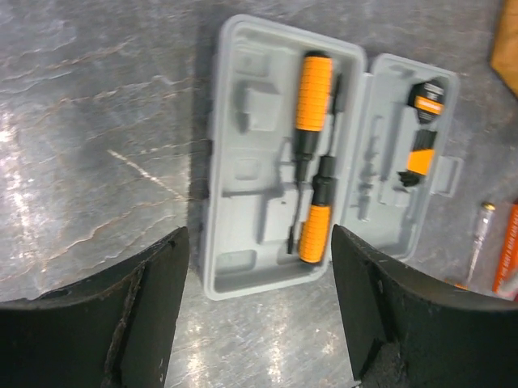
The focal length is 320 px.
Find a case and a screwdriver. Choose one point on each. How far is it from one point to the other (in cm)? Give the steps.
Case: pixel (251, 204), depth: about 24.6 cm
Screwdriver: pixel (317, 65), depth: about 22.9 cm
Gap in the image plane: about 11.2 cm
Depth gap = 24.6 - 22.9 = 1.7 cm
Distance = sqrt(gap in the image plane^2 + depth gap^2) = sqrt(11.2^2 + 1.7^2) = 11.3 cm
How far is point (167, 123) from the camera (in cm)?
21.1
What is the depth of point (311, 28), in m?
0.242
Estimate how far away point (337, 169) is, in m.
0.269
